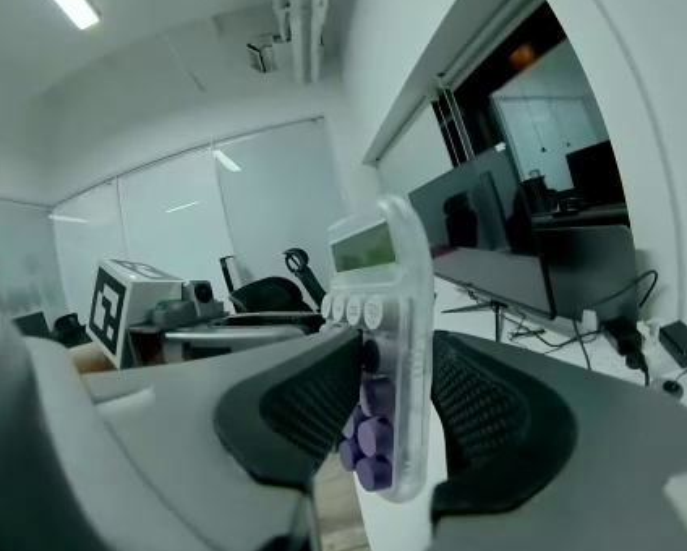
What depth would a depth sensor at the camera report for the surface at (540,341), in cm? Leave out the unit.
=> 48.1
What's the front-to-back distance from the surface at (446,36) to the surface at (457,102), relative to the camera, in cm? Leave out the unit.
=> 30.1
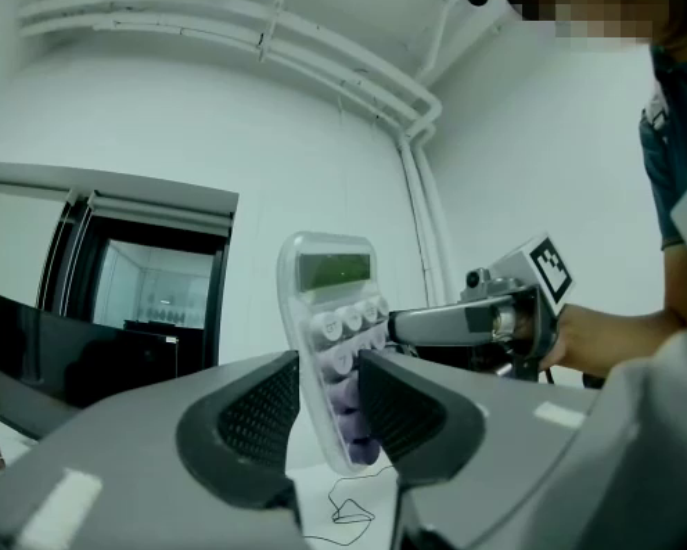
What depth would a depth sensor at the camera report for the surface at (352,100), in cm? Leave out the unit.
=> 132.2
